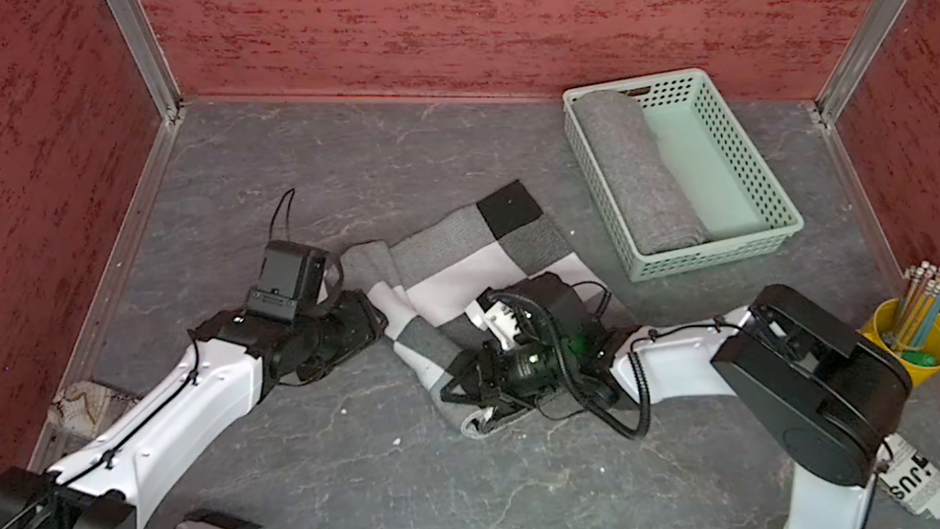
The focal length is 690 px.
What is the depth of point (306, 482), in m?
0.84
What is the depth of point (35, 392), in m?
0.89
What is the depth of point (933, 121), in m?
1.01
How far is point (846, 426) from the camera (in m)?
0.49
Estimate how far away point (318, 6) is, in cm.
110.7
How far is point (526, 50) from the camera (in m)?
1.18
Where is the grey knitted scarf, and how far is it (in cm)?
(619, 127), 108.8 cm
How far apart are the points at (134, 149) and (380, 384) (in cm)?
60.3
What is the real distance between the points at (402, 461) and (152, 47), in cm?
78.9
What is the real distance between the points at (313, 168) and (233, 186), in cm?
12.9
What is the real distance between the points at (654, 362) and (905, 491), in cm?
42.4
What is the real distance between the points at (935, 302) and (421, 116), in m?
0.79
